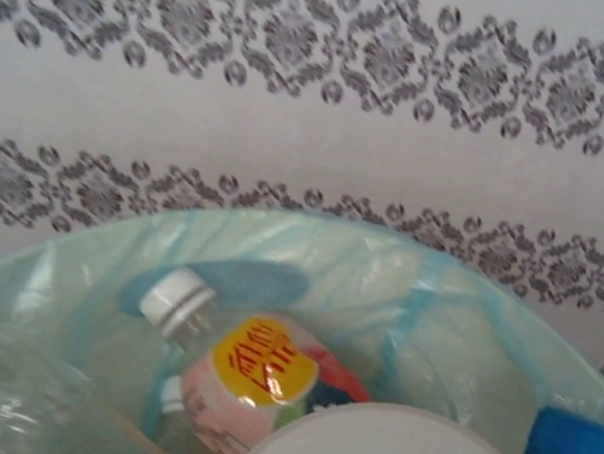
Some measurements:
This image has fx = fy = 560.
Which one is less deep in the scene, the white cap located at x=169, y=302 or the blue cap located at x=573, y=451?
=> the blue cap
How long do you think the white cap located at x=169, y=302 is?
=> approx. 0.03 m
Grasp planning: width of the white cap located at x=169, y=302?
=> approx. 0.02 m
